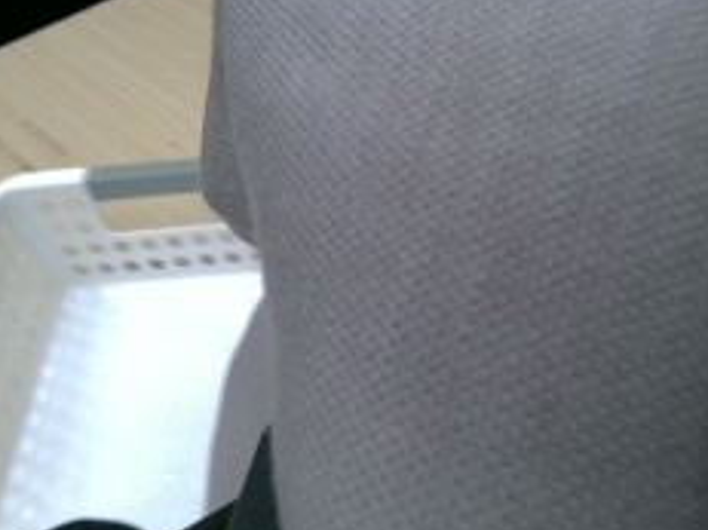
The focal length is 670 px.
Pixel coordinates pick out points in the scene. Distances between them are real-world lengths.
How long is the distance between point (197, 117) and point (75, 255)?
151 mm

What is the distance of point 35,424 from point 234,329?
105 mm

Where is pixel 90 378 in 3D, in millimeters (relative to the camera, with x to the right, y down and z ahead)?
(-133, 58, 345)

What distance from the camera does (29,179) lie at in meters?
0.341

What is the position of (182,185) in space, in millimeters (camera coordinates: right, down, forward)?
(-87, -41, 348)

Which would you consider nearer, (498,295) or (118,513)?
(498,295)

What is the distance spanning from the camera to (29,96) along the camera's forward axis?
0.519 meters

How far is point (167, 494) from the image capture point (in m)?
0.300

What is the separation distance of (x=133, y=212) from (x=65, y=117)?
0.419ft

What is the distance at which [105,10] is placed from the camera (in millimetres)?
600

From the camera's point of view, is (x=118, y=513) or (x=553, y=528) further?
(x=118, y=513)

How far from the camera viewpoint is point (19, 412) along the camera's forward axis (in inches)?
13.06

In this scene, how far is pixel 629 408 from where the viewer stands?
0.054m

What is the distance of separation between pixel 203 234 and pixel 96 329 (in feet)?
0.251

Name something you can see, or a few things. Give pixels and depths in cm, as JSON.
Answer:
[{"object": "cloth", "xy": [494, 265], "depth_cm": 5.5}]

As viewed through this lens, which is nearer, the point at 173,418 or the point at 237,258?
the point at 173,418

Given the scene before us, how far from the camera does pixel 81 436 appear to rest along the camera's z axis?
0.324 m

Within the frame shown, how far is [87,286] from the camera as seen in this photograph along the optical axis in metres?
0.387
